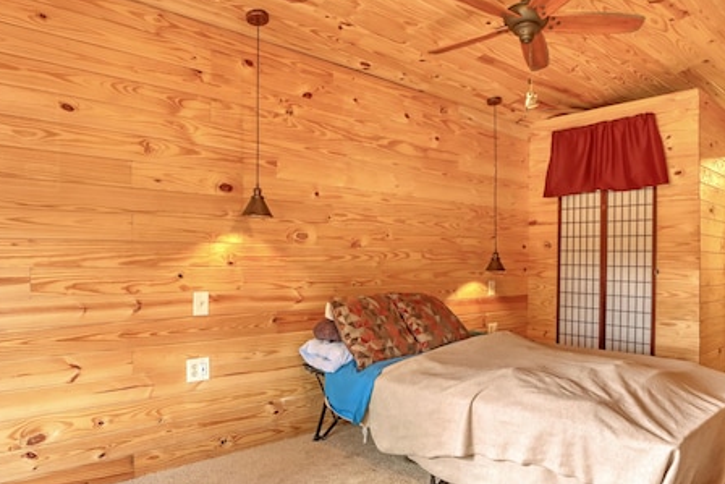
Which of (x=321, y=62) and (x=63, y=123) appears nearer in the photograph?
(x=63, y=123)

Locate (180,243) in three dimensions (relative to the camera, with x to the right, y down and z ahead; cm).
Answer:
(-96, 1, 292)

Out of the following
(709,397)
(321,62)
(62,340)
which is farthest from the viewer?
(321,62)

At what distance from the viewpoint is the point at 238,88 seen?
316cm

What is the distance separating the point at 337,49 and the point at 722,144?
3.22 meters

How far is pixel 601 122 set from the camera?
13.8ft

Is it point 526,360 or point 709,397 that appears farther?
point 526,360

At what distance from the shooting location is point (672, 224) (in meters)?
3.79

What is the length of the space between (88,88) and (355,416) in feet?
6.89

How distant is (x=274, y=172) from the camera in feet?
10.7

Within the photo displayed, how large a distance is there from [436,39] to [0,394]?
2.82 metres

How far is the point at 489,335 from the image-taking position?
3.25 metres

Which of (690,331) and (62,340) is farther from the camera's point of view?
(690,331)

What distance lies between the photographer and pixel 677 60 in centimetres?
329

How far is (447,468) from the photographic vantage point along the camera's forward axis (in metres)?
2.35

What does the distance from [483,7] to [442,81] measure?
164 cm

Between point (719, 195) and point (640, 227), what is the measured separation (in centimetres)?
72

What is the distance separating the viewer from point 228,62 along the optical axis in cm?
312

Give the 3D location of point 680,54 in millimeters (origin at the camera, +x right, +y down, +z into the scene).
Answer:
(2025, -1195, 3193)

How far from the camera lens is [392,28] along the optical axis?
3010 millimetres

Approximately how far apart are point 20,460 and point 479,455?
2.04m

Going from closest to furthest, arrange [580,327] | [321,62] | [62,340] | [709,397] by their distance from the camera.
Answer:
1. [709,397]
2. [62,340]
3. [321,62]
4. [580,327]

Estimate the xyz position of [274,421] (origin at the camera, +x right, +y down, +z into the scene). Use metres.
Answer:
(-0.52, 1.09, 3.22)
